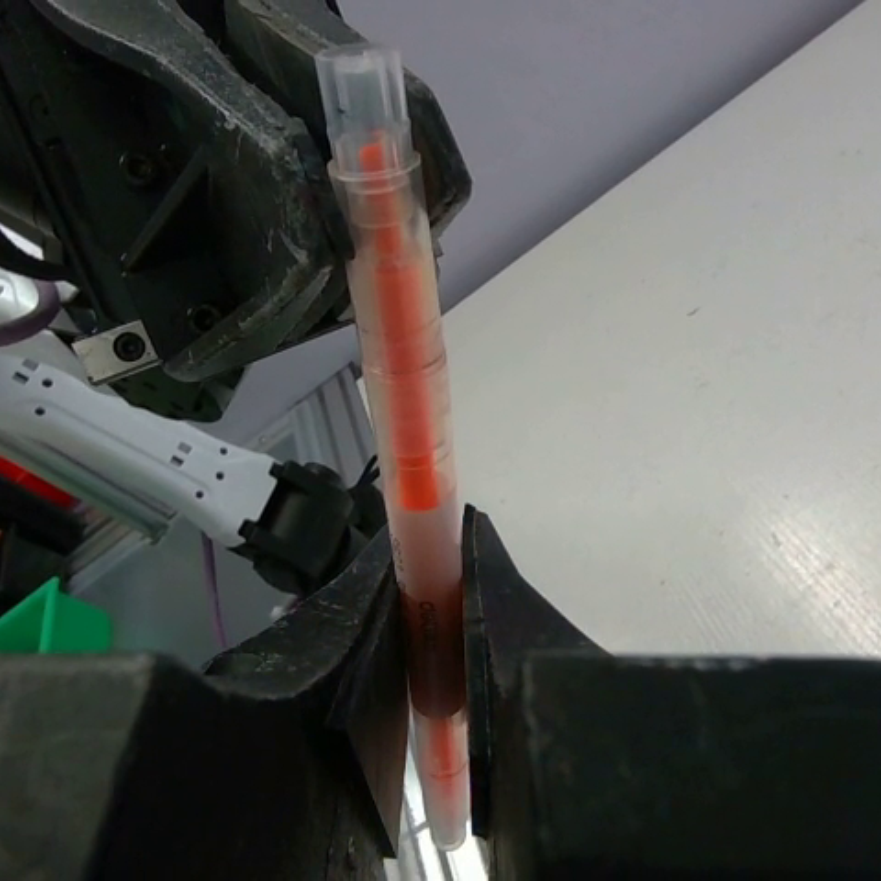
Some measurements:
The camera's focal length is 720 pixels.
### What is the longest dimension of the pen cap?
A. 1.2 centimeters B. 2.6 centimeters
A.

